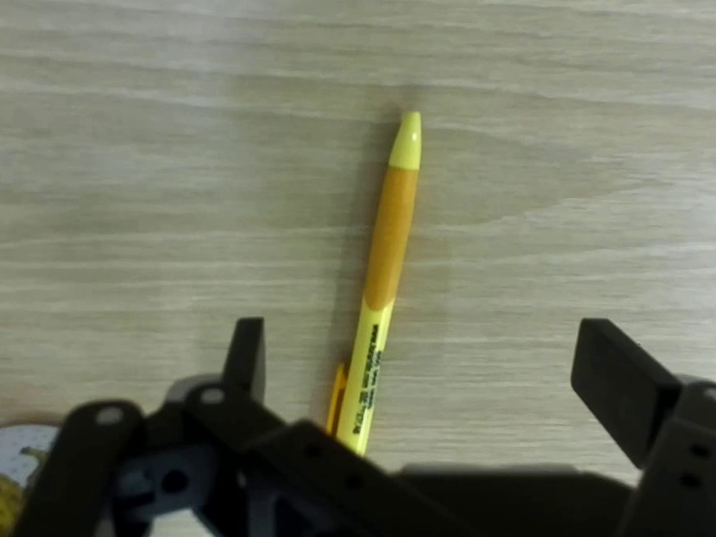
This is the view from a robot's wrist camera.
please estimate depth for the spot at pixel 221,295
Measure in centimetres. 18.2
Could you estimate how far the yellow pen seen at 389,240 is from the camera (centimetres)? 17.4
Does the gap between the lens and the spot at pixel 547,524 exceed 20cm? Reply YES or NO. NO.
